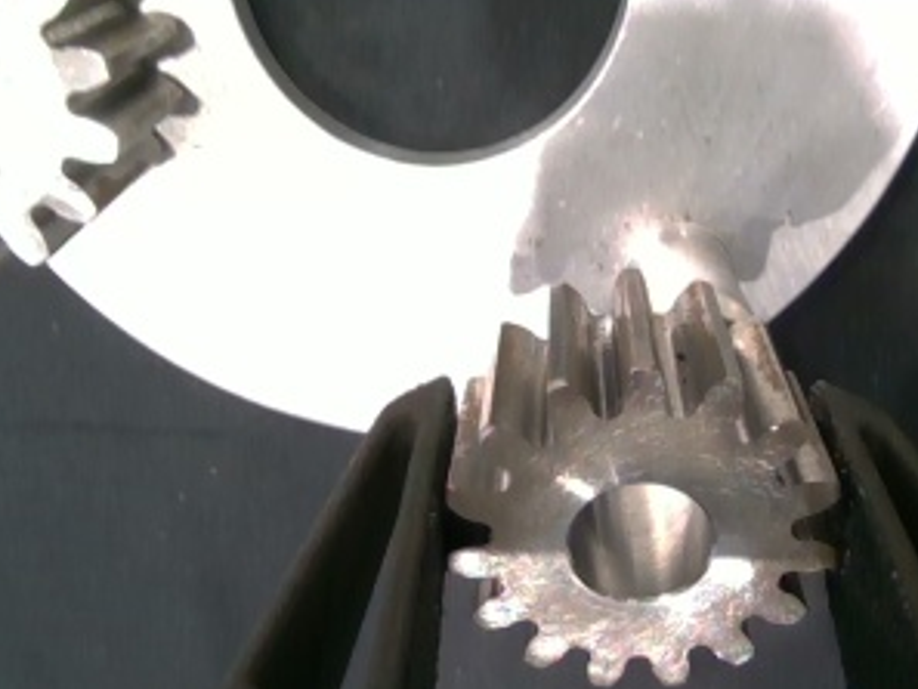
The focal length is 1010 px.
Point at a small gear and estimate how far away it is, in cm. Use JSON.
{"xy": [632, 511], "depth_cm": 11.3}
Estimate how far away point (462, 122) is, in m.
0.14
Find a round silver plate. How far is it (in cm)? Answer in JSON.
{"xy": [792, 78], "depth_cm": 13.7}
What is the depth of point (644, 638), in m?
0.12
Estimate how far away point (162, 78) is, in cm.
13.0
